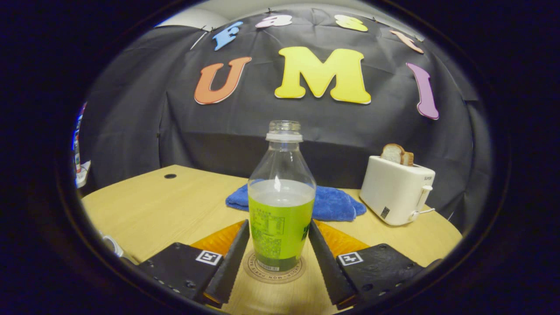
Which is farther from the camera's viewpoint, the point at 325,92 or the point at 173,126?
the point at 173,126

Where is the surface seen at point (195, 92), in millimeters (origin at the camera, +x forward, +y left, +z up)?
(598, 486, 442)

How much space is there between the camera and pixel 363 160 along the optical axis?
43.1 cm

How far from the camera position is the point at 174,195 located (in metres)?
0.329

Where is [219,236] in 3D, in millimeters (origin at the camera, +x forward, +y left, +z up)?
(94, 52, -73)

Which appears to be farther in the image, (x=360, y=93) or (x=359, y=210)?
(x=360, y=93)

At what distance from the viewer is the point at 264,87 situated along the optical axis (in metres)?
0.492

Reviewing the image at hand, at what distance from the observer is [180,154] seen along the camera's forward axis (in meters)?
0.668

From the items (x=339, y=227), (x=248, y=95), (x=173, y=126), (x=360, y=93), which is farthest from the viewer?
(x=173, y=126)

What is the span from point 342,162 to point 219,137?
50.8cm

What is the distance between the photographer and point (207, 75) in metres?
0.574

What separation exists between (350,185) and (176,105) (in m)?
1.061

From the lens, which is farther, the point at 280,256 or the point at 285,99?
the point at 285,99

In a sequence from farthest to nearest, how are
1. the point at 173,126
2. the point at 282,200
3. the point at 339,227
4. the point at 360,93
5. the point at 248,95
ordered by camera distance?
1. the point at 173,126
2. the point at 248,95
3. the point at 360,93
4. the point at 339,227
5. the point at 282,200

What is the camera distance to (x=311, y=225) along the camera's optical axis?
0.126 meters

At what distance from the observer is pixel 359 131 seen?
415 millimetres

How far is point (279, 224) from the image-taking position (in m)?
0.101

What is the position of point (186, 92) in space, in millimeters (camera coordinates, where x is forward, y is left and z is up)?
(613, 579, 476)

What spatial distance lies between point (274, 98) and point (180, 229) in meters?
0.548

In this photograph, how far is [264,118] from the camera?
50.2 centimetres

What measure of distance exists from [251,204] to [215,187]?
38.9cm

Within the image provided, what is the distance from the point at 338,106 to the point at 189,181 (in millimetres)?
633

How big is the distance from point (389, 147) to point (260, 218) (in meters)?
0.410
